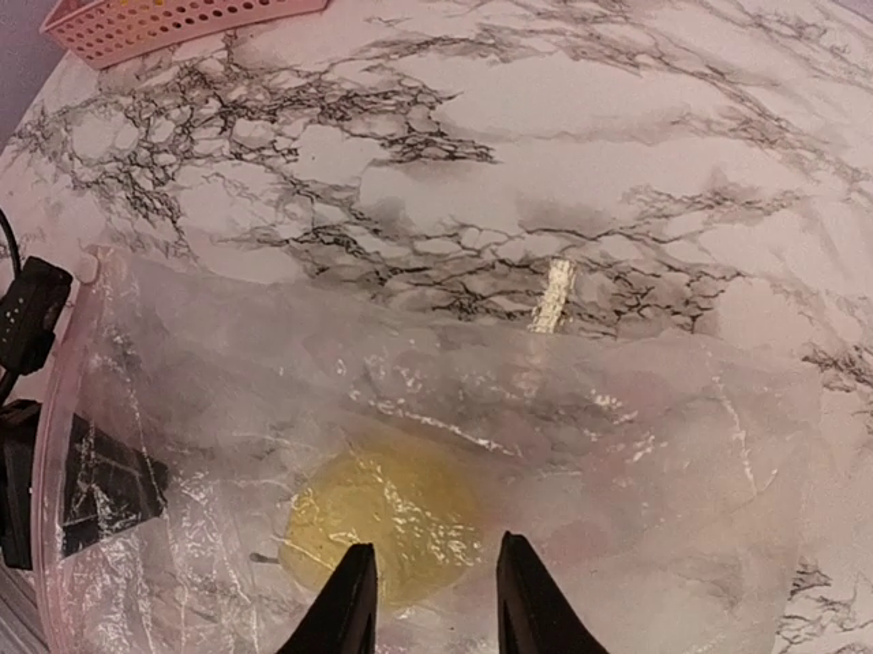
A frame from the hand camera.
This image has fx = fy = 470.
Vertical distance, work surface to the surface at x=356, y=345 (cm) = 0.0
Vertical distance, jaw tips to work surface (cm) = 12.0
